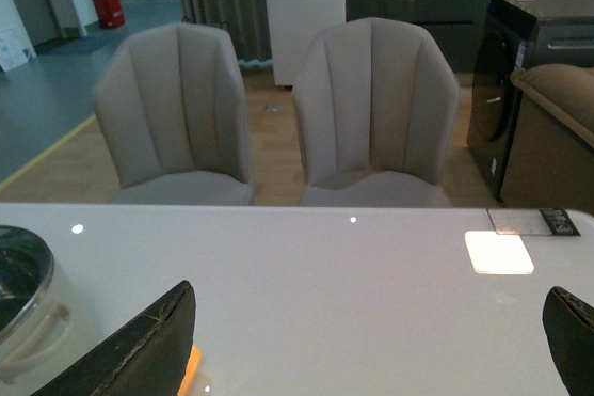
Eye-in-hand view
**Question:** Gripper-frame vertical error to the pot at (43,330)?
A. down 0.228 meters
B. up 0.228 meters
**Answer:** A. down 0.228 meters

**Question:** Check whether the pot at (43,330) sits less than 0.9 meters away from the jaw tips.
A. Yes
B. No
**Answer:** A. Yes

